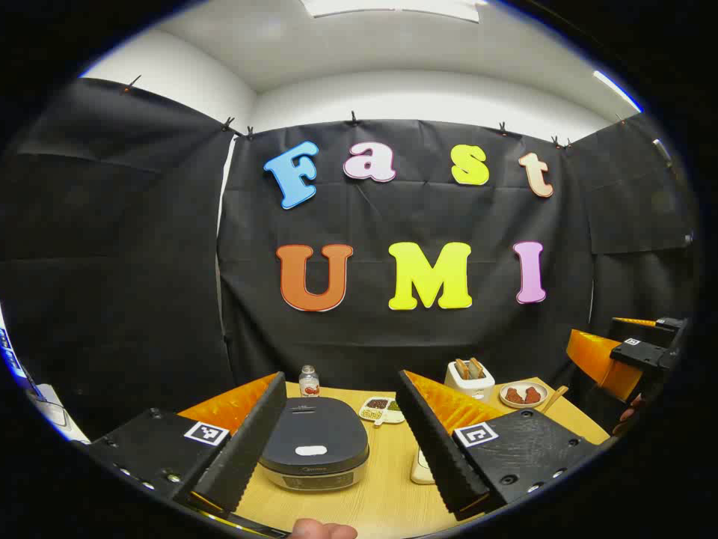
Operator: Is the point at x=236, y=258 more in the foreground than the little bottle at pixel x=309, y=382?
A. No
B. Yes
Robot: A
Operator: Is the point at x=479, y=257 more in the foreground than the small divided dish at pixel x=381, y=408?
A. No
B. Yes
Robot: A
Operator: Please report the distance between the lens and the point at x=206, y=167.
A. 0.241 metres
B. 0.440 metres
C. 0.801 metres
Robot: C
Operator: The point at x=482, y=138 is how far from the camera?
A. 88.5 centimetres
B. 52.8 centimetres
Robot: A
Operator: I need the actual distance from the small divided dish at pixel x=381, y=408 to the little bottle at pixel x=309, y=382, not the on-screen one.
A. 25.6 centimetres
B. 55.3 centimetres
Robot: A
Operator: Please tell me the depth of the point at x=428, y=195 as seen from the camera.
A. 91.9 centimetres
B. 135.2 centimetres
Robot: A
